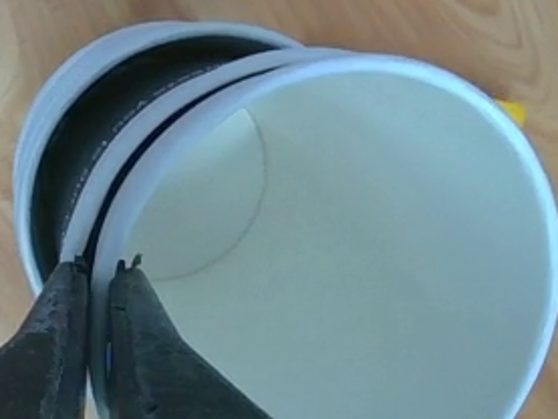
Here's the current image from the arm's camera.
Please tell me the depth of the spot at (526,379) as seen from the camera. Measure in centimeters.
That's 16.9 cm.

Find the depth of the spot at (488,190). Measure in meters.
Close to 0.171 m.

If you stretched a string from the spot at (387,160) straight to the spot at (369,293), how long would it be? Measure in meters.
0.029 m or so.

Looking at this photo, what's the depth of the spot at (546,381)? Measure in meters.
Estimated at 0.438 m.

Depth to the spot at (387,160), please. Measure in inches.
The camera is 7.2 in from the spot at (387,160).

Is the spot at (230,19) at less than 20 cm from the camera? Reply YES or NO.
NO

